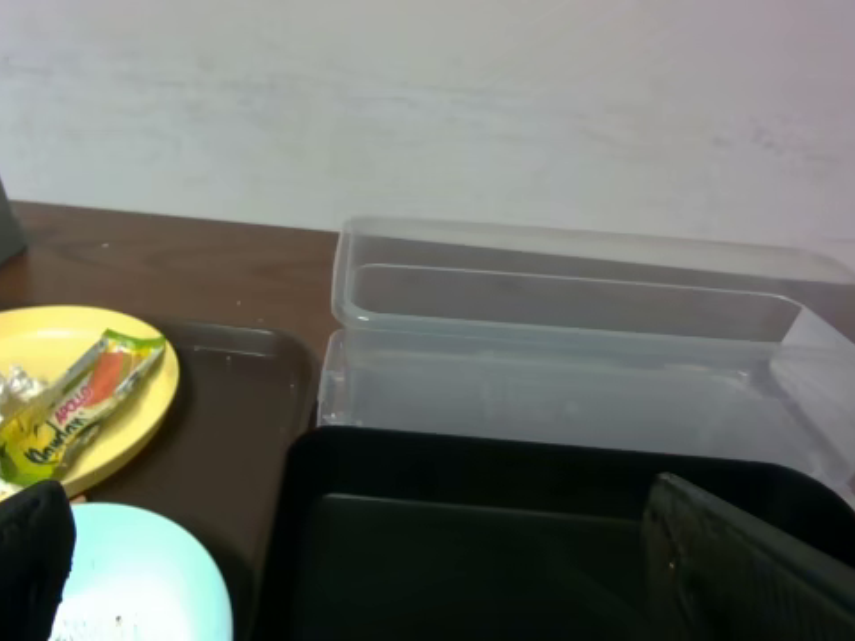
quick one: does the plate at pixel (122, 437) move right or left to get to the black tray at pixel (494, 519)?
Answer: Right.
Is a 35 cm forward movement of the gripper going to overshoot the plate at pixel (122, 437) with the fingertips?
Answer: Yes.
